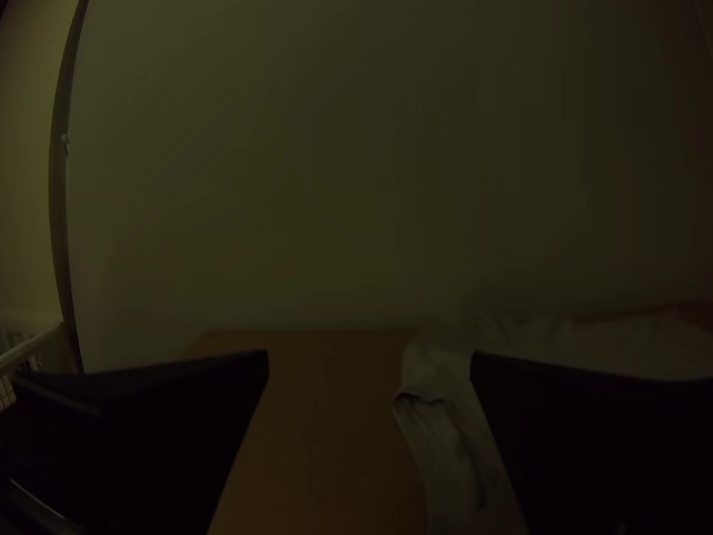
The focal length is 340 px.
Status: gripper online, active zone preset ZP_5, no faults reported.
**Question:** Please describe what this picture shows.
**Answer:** In a dimly lit scene, two dark gripper fingers extend over a brown surface on which a crumpled, pale piece of fabric lies, with a plain wall behind it.

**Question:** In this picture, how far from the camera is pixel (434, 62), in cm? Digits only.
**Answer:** 52.3

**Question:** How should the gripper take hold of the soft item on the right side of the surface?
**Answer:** It should pinch a raised fold or edge of the fabric gently and lift it slowly.

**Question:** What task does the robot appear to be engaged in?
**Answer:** Handling a piece of fabric

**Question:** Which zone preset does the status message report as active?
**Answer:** ZP_5

